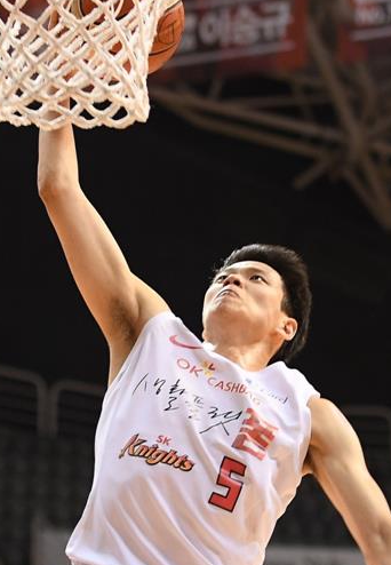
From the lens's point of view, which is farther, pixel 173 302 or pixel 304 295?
pixel 173 302

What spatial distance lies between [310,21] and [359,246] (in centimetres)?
395

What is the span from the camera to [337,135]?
801 inches

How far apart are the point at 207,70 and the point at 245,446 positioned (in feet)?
33.6

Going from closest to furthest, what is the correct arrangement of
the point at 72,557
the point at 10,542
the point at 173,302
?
1. the point at 72,557
2. the point at 10,542
3. the point at 173,302

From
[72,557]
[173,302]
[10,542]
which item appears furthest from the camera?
[173,302]

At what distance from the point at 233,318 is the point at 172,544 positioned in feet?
2.32

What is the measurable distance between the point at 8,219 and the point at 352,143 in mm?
4738

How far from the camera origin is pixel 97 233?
12.9 ft

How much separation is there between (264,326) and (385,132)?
55.2 ft

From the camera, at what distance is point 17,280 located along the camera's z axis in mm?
18776

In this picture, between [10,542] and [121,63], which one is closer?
[121,63]

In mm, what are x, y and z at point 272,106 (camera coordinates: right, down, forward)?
(1106, -2515, 21707)

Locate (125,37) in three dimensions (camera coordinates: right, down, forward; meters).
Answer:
(-0.18, -0.64, 3.93)

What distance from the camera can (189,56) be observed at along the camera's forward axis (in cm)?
1385

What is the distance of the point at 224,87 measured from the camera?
68.5ft

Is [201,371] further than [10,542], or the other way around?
[10,542]

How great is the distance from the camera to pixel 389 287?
2092cm

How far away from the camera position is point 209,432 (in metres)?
3.78

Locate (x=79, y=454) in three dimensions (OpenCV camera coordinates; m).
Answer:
(-1.42, 2.11, 18.48)

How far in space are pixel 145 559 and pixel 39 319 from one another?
15.4 metres

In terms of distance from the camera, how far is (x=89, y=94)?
12.6ft

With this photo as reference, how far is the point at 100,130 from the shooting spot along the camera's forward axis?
19.5m
